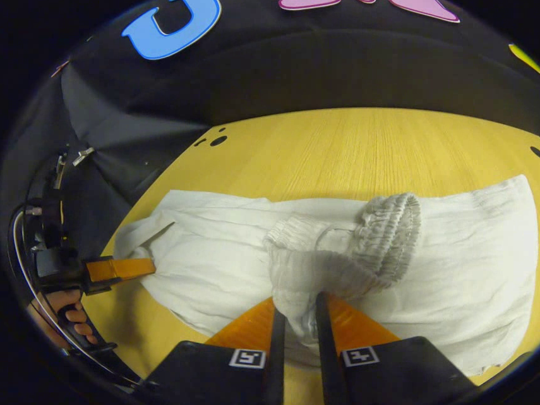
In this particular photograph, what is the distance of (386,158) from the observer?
276mm

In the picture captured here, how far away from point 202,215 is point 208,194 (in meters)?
0.068

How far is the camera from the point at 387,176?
0.830 ft

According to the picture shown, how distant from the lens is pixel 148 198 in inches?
19.86

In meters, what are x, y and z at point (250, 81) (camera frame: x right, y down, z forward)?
(-0.060, -0.350, 0.433)

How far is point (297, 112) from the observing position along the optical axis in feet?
1.710

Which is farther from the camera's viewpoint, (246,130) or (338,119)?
(246,130)

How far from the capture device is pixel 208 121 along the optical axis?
62.5 cm

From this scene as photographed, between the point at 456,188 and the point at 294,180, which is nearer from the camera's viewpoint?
the point at 456,188

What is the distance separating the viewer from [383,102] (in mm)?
374

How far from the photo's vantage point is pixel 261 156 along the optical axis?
16.11 inches

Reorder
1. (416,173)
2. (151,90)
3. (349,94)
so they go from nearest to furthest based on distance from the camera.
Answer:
(416,173) → (349,94) → (151,90)

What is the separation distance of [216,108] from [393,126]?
49.7 centimetres

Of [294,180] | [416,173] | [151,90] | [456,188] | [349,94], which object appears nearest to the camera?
[456,188]

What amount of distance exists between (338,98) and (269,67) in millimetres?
189

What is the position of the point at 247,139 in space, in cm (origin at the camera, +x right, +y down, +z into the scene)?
(-5.9, -18.1, 49.5)

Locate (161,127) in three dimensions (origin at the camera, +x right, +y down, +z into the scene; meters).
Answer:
(-0.399, -0.305, 0.613)

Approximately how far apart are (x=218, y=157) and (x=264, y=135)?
128 millimetres

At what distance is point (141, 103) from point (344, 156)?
0.700 m

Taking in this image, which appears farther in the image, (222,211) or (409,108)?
(409,108)

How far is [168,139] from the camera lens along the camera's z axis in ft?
2.138

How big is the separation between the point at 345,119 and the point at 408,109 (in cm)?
17.6

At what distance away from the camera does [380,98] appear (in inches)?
14.45
